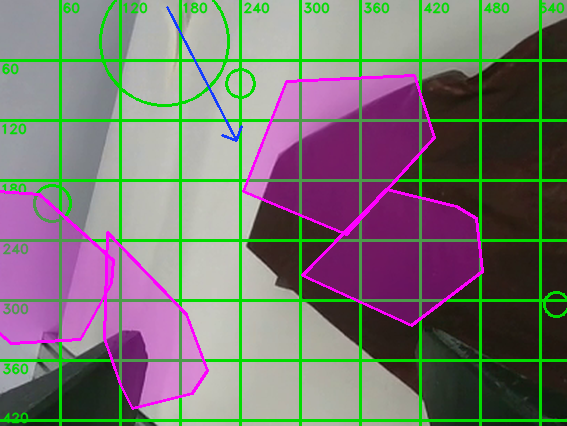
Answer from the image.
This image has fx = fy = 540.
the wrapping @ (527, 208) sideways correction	4.7 inches right.
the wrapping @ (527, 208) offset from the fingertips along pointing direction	4.4 inches.
